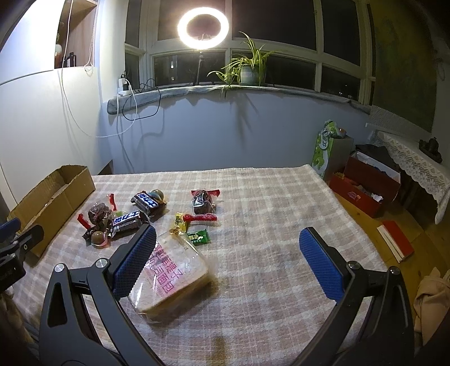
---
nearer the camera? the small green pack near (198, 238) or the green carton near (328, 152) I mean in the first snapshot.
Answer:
small green pack
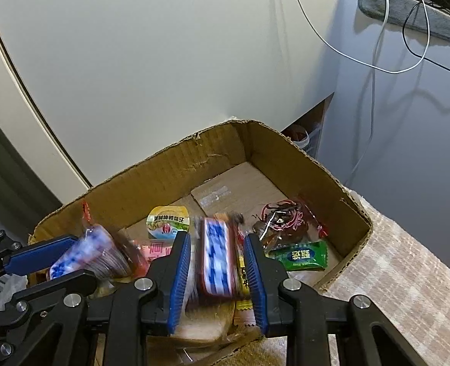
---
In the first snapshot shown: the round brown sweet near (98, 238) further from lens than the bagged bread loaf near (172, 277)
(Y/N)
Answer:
Y
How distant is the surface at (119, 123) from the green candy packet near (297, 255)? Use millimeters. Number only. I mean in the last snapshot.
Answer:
232
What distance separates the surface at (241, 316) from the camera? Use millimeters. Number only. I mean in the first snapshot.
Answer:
150
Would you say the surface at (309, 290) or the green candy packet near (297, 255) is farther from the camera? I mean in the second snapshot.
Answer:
green candy packet near (297, 255)
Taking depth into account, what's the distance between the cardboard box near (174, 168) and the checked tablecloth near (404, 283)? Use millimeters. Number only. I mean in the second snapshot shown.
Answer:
256
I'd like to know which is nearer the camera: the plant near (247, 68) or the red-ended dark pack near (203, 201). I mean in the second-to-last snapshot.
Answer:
red-ended dark pack
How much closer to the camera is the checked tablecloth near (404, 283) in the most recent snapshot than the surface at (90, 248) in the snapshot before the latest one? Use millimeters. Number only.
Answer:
48
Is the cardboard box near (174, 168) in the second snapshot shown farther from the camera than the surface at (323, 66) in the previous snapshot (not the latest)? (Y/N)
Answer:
N
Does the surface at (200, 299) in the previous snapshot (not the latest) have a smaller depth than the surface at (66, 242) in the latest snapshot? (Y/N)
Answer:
N
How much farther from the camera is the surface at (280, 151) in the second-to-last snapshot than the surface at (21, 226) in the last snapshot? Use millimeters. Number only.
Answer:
540
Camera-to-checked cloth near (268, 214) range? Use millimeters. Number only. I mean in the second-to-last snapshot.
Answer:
299
